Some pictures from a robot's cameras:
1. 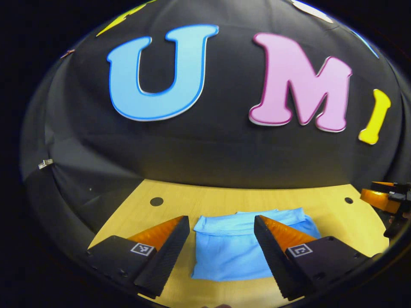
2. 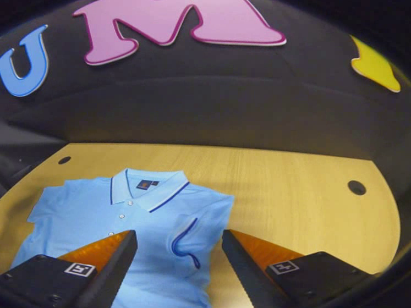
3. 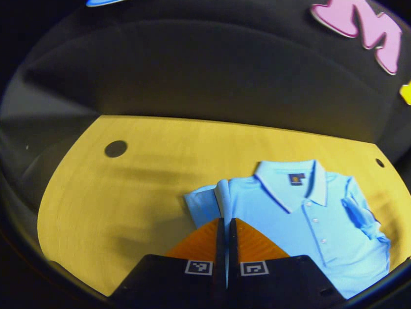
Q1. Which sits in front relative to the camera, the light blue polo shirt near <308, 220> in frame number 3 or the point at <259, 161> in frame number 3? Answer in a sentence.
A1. Of the light blue polo shirt near <308, 220> in frame number 3 and the point at <259, 161> in frame number 3, nearest the camera position is the light blue polo shirt near <308, 220> in frame number 3.

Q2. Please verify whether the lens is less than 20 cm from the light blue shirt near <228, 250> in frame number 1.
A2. no

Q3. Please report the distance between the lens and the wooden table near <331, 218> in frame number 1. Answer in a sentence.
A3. The wooden table near <331, 218> in frame number 1 sits 29.5 cm from the camera.

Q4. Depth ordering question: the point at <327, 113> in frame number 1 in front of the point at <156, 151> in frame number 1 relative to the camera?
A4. yes

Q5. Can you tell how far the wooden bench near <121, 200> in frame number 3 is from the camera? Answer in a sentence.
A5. From the look of it, the wooden bench near <121, 200> in frame number 3 is 22.5 cm from the camera.

